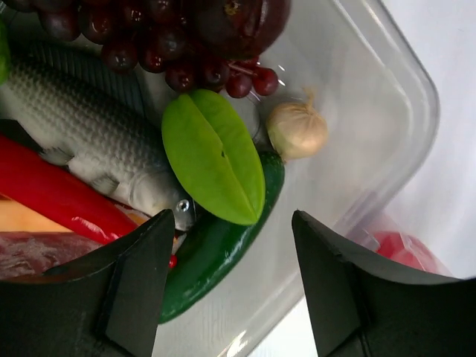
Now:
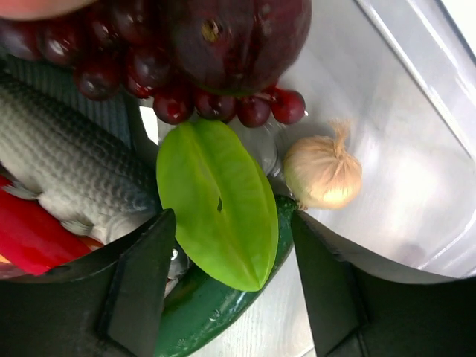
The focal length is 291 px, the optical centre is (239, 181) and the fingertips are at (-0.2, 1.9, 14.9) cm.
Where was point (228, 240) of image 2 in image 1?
[231, 179]
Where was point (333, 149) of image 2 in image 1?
[305, 108]
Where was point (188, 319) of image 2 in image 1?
[201, 263]
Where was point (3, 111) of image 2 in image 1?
[34, 88]
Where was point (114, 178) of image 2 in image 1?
[136, 140]
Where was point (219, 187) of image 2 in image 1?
[220, 139]
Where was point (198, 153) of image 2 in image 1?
[200, 115]
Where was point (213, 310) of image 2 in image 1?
[223, 250]
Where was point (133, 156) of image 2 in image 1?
[147, 123]
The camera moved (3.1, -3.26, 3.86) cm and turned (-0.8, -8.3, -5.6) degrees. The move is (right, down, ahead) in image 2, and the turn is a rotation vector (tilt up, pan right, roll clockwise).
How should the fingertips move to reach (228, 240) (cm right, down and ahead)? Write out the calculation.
In image 1: (231, 179)
Lens distortion: small
With the camera's turn undone = (231, 179) rotated by (0.8, 8.3, 5.6) degrees = (274, 176)
Shift in y = 176 − 240 = -64 px
Pixels from centre = 176 − 181 = -5 px
Depth = (focal length × move down − pixels from centre × move ahead) ÷ shift = (291 × (-3.26) − (-5) × 3.86) ÷ (-64) = (-948.66 − (-19.3)) ÷ (-64) = -929.36 ÷ (-64) = 14.5 cm
Right of the camera = (x − centre x) × depth ÷ focal length = (228 − 239) × 14.5 ÷ 291 = -0.5 cm
Down from the camera = (y − centre y) × depth ÷ focal length = (240 − 181) × 14.5 ÷ 291 = 2.9 cm
From the fingertips = (right, down, depth) − fingertips = (-0.5, 2.9, 14.5) − (-0.2, 1.9, 14.9) = (-0.3, 1.0, -0.4) cm
If I closed now, would that point be between the fingertips? yes
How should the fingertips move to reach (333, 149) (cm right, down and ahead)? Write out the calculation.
In image 1: (305, 108)
Lens distortion: small
With the camera's turn undone = (305, 108) rotated by (0.8, 8.3, 5.6) degrees = (359, 109)
Shift in y = 109 − 149 = -40 px
Pixels from centre = 109 − 181 = -72 px
Depth = (focal length × move down − pixels from centre × move ahead) ÷ shift = (291 × (-3.26) − (-72) × 3.86) ÷ (-40) = (-948.66 − (-277.92)) ÷ (-40) = -670.74 ÷ (-40) = 16.8 cm
Right of the camera = (x − centre x) × depth ÷ focal length = (333 − 239) × 16.8 ÷ 291 = 5.4 cm
Down from the camera = (y − centre y) × depth ÷ focal length = (149 − 181) × 16.8 ÷ 291 = -1.8 cm
From the fingertips = (right, down, depth) − fingertips = (5.4, -1.8, 16.8) − (-0.2, 1.9, 14.9) = (5.6, -3.7, 1.9) cm
If I closed now, would that point be between the fingertips? no
